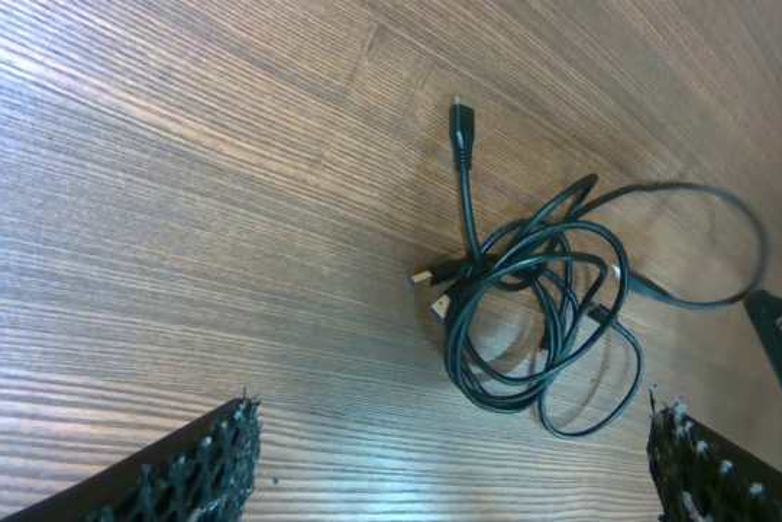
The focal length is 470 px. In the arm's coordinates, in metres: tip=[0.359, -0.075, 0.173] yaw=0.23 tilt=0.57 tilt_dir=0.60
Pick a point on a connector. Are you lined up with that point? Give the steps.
Connector: pixel (462, 113)
Where the gripper would land: (279, 247)
Error right in the picture ≈ 0.110 m
Error up in the picture ≈ 0.072 m
Picture right, in the arm's axes = (cos(yaw), sin(yaw)) = (cos(0.23), sin(0.23)) = (0.974, 0.228)
Picture up, in the arm's axes = (-sin(yaw), cos(yaw)) = (-0.228, 0.974)
Move = error right · picture right + error up · picture up = 0.110 · (0.974, 0.228) + 0.072 · (-0.228, 0.974) = (0.091, 0.095) m
Goal = tip + move = (0.359, -0.075) + (0.091, 0.095) = (0.450, 0.020) m
Distance to move = √(0.091² + 0.095²) = 0.132 m
Lined up (within 0.02 m)? 0.132 ≥ 0.02, so no
